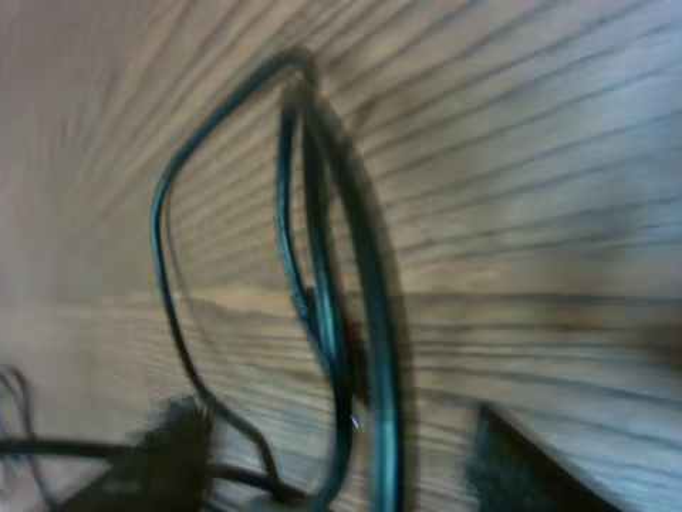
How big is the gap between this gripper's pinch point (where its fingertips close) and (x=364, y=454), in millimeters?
81

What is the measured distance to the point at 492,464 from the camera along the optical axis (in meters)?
0.08

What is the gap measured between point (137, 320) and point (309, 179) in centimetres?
17.4

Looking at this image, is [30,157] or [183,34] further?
[30,157]

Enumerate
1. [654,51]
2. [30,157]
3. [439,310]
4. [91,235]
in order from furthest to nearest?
[30,157] → [91,235] → [439,310] → [654,51]

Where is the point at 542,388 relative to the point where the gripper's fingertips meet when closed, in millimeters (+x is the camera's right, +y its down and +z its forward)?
(51, 0, 23)

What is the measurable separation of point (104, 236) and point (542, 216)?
10.37 inches

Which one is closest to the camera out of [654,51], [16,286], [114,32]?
[654,51]

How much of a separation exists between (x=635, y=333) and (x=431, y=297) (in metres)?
0.05

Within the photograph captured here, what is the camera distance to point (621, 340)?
0.10 metres

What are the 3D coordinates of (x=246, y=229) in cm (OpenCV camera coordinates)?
(-3.9, -1.1, 19.0)

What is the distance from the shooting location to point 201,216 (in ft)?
0.69

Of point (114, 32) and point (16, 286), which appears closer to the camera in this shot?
point (114, 32)

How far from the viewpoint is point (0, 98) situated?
0.38 metres

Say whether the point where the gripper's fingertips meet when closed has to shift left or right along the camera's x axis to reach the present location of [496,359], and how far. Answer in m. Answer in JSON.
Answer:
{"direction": "right", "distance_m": 0.041}

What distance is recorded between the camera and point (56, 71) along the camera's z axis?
11.62 inches

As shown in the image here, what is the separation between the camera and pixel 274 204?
0.576 feet

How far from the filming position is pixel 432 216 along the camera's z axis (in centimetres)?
13.1

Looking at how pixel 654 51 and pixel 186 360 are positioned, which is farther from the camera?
pixel 186 360

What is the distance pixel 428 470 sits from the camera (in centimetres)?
14.8

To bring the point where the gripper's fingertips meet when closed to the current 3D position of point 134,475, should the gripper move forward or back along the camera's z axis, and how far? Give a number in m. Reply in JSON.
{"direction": "back", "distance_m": 0.032}

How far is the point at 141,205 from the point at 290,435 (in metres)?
0.14

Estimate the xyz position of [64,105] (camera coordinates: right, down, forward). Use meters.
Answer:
(-0.177, -0.096, 0.296)

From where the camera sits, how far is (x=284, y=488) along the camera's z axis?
202mm

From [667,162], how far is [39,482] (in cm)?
66.5

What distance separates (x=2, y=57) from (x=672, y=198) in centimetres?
45.6

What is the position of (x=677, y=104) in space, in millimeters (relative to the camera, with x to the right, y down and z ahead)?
(67, -30, 90)
